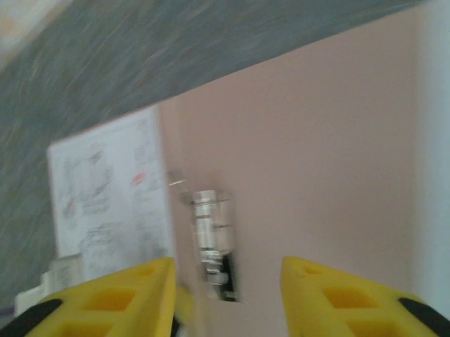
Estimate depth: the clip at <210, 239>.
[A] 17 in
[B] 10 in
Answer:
B
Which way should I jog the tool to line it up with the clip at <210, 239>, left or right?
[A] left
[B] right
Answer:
A
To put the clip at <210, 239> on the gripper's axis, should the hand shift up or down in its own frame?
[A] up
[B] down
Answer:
B
